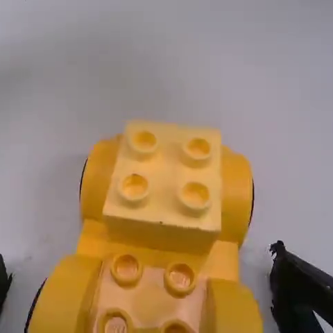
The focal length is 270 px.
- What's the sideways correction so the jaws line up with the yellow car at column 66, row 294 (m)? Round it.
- left 0.02 meters
